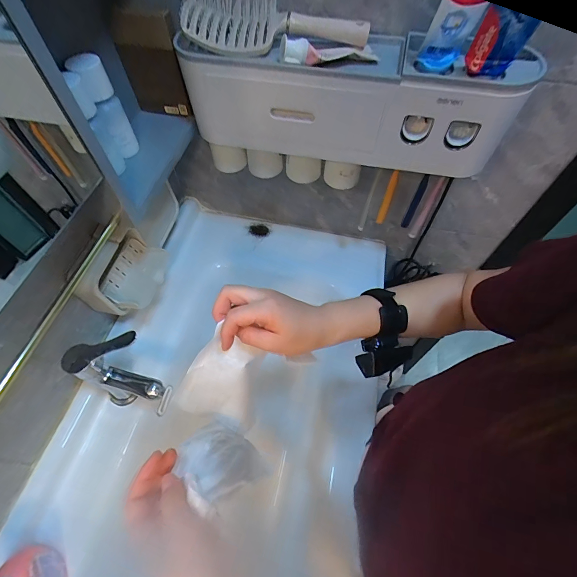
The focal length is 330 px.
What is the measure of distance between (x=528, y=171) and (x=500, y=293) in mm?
379

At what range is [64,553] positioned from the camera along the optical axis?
465mm

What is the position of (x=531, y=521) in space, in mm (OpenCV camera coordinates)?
(136, 131, 183)

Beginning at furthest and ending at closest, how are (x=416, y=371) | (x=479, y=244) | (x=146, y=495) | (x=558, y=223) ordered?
(x=479, y=244), (x=558, y=223), (x=416, y=371), (x=146, y=495)

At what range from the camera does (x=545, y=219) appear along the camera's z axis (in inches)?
23.66

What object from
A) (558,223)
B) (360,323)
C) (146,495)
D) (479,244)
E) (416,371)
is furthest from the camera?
(479,244)

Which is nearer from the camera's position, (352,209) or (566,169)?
(566,169)

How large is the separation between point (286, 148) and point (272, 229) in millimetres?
288

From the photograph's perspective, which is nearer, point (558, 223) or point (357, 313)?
point (357, 313)

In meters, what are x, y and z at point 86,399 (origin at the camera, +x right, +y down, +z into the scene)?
(-0.348, 0.190, 0.560)

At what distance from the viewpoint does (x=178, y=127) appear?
57.4cm

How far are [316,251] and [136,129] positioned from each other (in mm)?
445

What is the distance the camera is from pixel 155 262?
1.874ft

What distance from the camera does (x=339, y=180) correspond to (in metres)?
0.574

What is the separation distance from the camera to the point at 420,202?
568 mm

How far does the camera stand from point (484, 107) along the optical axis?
0.389 metres

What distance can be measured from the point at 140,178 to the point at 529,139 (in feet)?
2.004

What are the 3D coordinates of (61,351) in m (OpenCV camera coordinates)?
(-0.354, 0.098, 0.509)

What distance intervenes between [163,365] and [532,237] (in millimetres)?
752

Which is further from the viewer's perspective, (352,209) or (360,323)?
(352,209)

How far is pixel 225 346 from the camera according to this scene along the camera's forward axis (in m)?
0.337

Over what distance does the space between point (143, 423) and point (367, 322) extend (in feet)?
1.519

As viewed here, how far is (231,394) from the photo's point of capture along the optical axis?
375 mm
